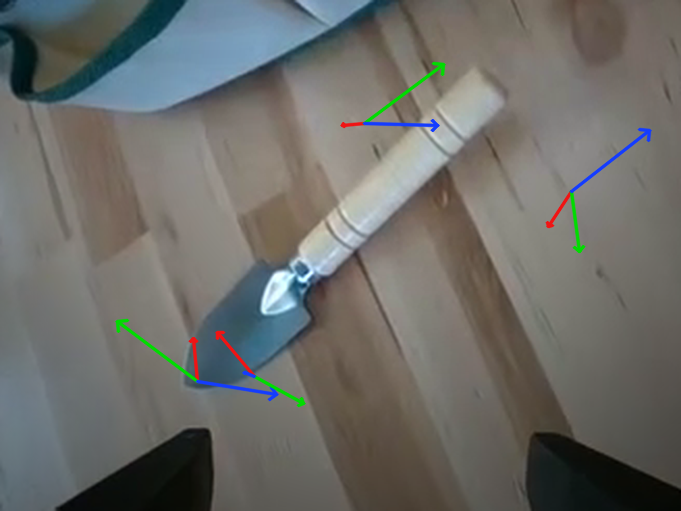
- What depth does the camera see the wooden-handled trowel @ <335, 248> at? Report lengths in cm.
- About 25.7 cm from the camera.
